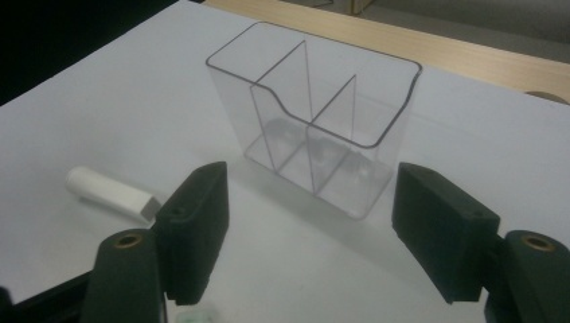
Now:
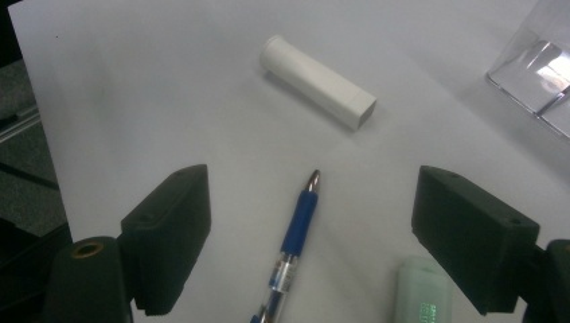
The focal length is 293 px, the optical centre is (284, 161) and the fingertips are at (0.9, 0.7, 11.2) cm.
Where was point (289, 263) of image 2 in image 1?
out of view
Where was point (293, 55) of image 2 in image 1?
[90, 178]
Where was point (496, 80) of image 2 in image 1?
[250, 154]
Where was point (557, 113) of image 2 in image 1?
[291, 167]
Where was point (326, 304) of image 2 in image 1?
out of view
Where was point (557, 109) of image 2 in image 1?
[290, 164]
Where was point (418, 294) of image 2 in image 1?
out of view
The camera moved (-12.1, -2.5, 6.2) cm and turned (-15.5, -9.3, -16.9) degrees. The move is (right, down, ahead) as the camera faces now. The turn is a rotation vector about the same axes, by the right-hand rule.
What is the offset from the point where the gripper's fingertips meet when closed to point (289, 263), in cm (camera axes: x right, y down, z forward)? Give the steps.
Match in image 1: out of view, so can't triangulate
Depth ≈ 16.3 cm
Right of the camera = (x - centre x) · depth / focal length = (289 - 284) · 16.3 / 293 = 0.3 cm
Down from the camera = (y - centre y) · depth / focal length = (263 - 161) · 16.3 / 293 = 5.7 cm
From the fingertips = (right, down, depth) - fingertips = (0.3, 5.7, 16.3) - (0.9, 0.7, 11.2) = (-0.6, 5.0, 5.1) cm
Between the fingers? no
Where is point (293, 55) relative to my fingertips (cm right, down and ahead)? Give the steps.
Match in image 1: (90, 178)
Lens distortion: small
Corrected for the turn = (90, 178) rotated by (15.5, 9.3, 16.9) degrees = (160, 52)
Shift in x = 160 - 293 = -133 px
Pixels from centre = 160 - 284 = -124 px
Depth = (focal length · move right - pixels from centre · move ahead) / shift = (293 · (-12.1) - (-124) · 6.2) / (-133) = (-3545.3 - (-768.8)) / (-133) = -2776.5 / (-133) = 20.9 cm
Right of the camera = (x - centre x) · depth / focal length = (293 - 284) · 20.9 / 293 = 0.6 cm
Down from the camera = (y - centre y) · depth / focal length = (55 - 161) · 20.9 / 293 = -7.6 cm
From the fingertips = (right, down, depth) - fingertips = (0.6, -7.6, 20.9) - (0.9, 0.7, 11.2) = (-0.3, -8.3, 9.7) cm
Between the fingers? no
